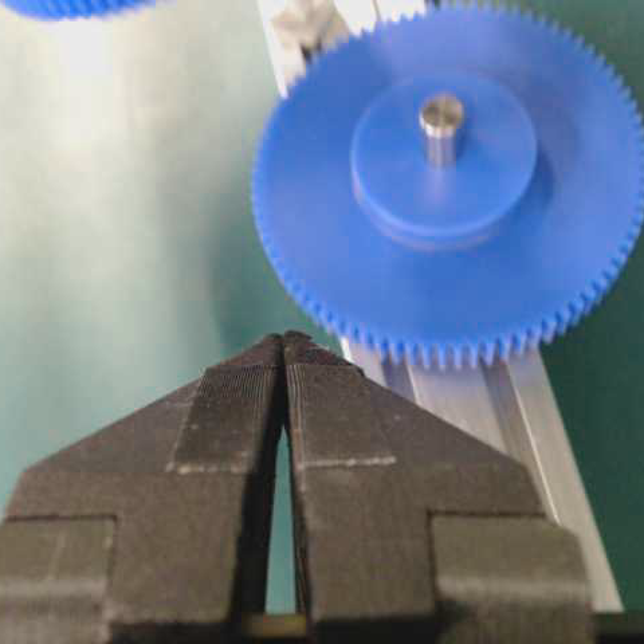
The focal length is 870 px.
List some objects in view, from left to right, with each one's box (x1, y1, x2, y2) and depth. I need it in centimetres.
- aluminum rail: [259, 0, 623, 612]; 26.5 cm
- metal shaft: [420, 94, 464, 168]; 23.8 cm

